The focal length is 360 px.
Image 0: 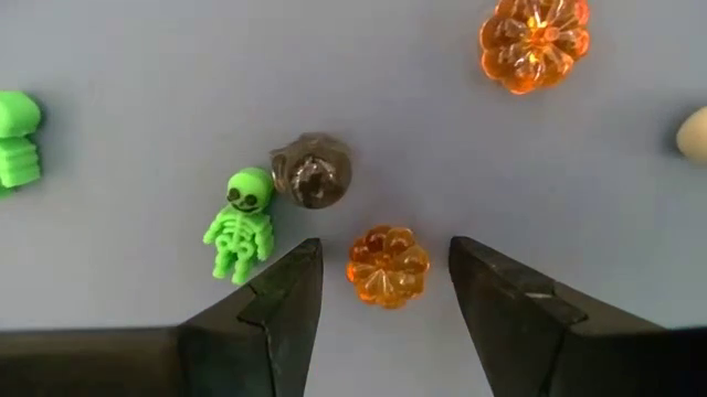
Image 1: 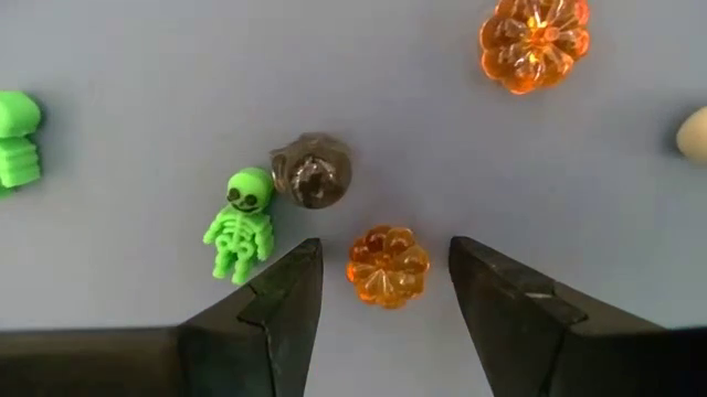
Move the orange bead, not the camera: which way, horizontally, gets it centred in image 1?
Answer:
left
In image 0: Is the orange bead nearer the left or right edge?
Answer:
right
